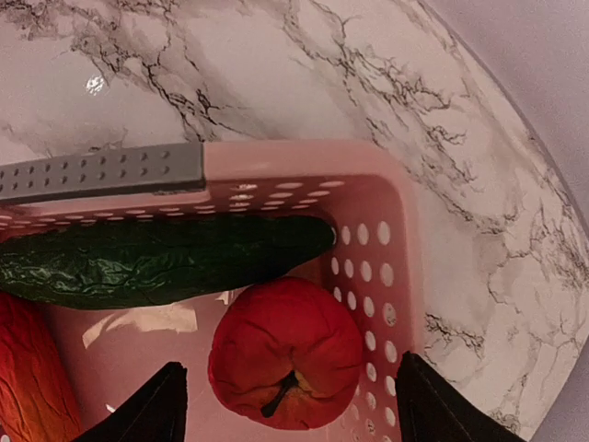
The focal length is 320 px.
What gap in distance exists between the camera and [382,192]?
102 mm

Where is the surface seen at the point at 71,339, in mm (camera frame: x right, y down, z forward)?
(-122, 68, 142)

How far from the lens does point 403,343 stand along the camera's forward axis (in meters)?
0.100

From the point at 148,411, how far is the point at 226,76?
170mm

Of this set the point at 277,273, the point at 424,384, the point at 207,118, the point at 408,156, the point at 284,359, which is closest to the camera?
the point at 424,384

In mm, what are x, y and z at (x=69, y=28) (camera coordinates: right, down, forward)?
(-148, -130, 154)

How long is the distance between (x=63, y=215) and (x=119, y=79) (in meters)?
0.100

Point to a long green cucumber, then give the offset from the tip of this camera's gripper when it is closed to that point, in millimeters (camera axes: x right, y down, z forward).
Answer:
(157, 259), offset (-53, -35, 27)

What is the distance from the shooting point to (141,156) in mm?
82

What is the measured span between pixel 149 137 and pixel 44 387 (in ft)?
0.470

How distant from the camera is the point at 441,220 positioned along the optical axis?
0.632 feet

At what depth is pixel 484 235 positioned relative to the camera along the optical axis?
7.86 inches

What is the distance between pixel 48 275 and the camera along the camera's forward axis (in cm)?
11.1

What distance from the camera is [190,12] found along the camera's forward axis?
0.558 feet

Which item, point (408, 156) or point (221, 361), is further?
point (408, 156)

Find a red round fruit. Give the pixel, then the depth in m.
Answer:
[286,354], 0.103 m

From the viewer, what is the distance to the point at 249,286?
0.129m

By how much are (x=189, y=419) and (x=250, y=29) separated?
0.787 feet

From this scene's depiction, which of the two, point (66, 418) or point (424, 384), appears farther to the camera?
point (66, 418)
